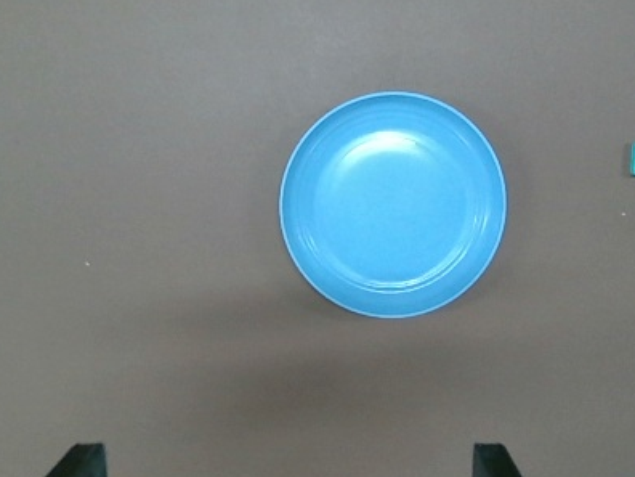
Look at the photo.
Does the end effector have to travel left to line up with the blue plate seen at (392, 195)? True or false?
False

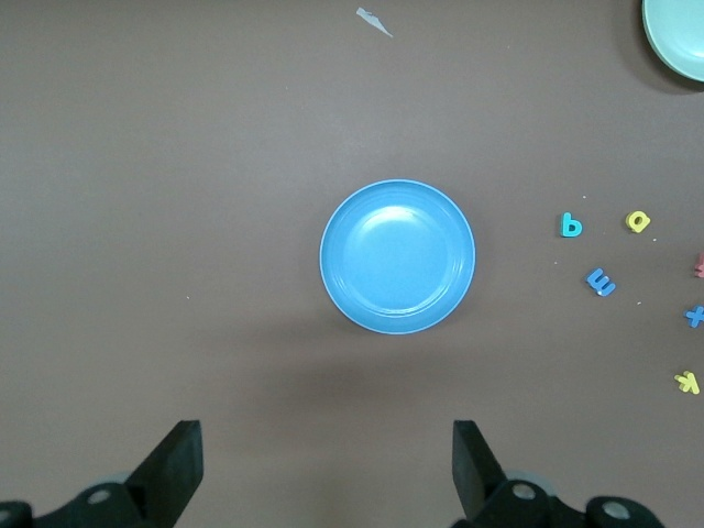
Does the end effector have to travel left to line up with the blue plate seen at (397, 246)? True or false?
False

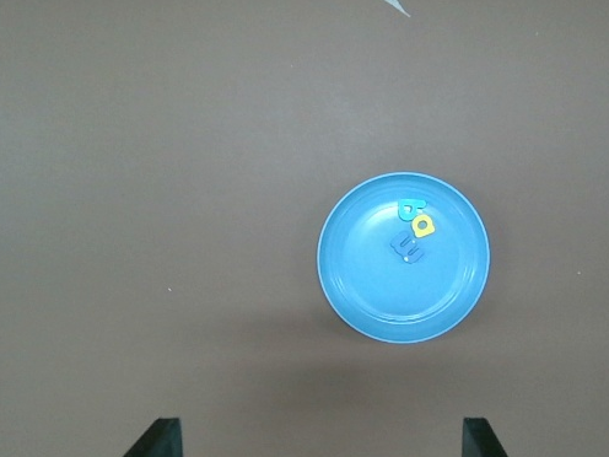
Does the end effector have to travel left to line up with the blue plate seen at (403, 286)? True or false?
False

